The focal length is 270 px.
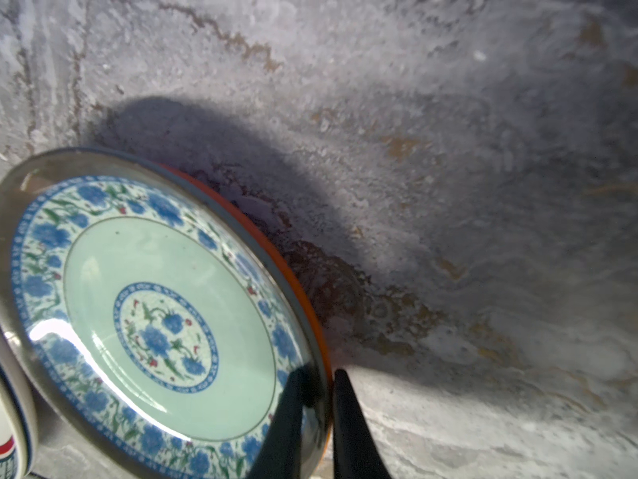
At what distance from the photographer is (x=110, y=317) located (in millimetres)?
129

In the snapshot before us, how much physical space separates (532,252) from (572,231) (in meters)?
0.010

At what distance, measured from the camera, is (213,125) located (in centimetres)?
9.4

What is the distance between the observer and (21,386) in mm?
154

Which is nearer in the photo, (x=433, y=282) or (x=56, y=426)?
(x=433, y=282)

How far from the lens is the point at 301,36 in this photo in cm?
7.8

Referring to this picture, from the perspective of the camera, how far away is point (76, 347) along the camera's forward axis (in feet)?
0.455

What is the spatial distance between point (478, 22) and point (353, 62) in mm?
32

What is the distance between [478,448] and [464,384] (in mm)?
27

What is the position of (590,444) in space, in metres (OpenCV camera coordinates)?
(0.090, 0.063, 0.090)

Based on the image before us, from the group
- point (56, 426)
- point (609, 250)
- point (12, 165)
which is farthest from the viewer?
point (56, 426)

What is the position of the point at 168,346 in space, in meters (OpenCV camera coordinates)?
(-0.070, 0.046, 0.125)

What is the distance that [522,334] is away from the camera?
0.086 m

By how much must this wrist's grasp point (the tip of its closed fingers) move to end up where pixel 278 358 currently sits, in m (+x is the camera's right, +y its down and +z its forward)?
(-0.014, -0.005, 0.011)

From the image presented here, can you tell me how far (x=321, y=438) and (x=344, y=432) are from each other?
3.0cm

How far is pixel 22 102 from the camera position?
115 mm

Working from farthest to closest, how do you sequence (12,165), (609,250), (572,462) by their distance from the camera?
1. (12,165)
2. (572,462)
3. (609,250)

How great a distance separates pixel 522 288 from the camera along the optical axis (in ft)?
0.268

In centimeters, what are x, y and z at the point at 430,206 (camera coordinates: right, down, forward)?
(3.4, -0.9, 8.2)

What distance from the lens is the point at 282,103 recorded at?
8.5 centimetres

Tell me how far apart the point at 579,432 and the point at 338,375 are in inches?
3.22

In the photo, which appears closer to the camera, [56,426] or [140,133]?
[140,133]

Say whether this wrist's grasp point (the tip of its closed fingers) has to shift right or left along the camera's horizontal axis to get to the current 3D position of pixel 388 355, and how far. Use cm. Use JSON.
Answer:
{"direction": "right", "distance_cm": 2.7}

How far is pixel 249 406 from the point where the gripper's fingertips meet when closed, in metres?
0.044

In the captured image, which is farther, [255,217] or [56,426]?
[56,426]

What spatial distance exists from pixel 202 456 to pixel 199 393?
32 mm

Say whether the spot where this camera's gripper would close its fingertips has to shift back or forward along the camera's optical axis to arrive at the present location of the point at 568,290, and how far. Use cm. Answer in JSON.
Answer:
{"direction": "back", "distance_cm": 1.7}
